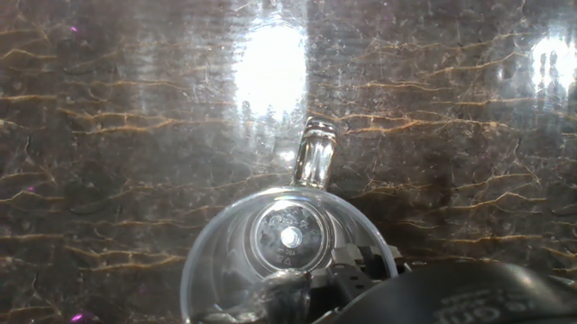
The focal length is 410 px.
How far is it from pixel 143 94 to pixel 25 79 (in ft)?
0.400

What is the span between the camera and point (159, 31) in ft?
1.379

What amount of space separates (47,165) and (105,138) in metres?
0.068

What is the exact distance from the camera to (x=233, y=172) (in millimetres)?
434

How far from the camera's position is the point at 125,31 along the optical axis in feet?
1.378

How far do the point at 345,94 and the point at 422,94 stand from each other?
8.0 centimetres

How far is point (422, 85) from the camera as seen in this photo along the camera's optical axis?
0.428 m

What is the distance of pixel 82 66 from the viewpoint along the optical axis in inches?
16.63

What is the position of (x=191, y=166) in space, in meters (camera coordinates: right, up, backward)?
(-0.109, -0.001, -0.433)

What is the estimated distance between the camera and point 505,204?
0.440m

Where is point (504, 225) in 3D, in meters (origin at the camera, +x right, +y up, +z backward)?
(0.226, -0.066, -0.442)

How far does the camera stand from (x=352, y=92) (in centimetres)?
42.8

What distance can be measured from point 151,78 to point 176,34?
2.06 inches

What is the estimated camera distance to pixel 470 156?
435mm

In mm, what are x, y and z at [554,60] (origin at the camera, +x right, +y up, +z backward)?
(272, 109, -427)

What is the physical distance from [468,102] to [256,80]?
0.223 meters

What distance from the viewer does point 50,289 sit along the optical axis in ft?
1.456
